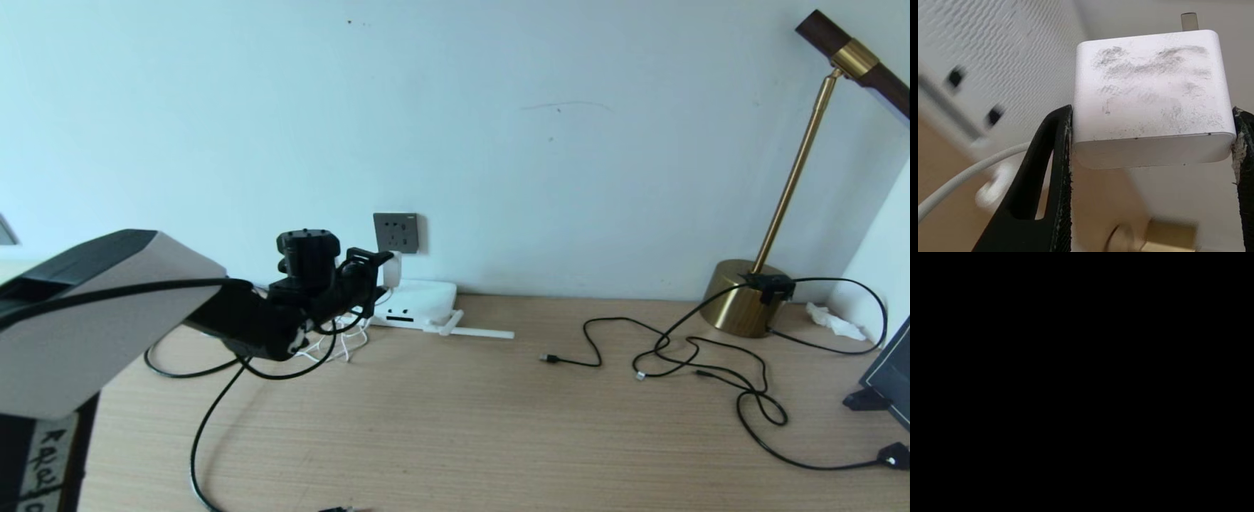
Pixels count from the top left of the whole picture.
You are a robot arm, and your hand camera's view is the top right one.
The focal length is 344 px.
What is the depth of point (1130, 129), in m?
0.119
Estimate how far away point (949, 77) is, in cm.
17.2
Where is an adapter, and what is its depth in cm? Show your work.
Location: (1151, 97)
Edges: (1073, 107), (1229, 94)
Apparent span = √((1229 − 1073)² + (107 − 94)²) = 157 px
Real span ≈ 5.6 cm
Depth = focal length × real span / apparent span = 344 × 5.6 / 157 = 12.3 cm
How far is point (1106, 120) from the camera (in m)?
0.121
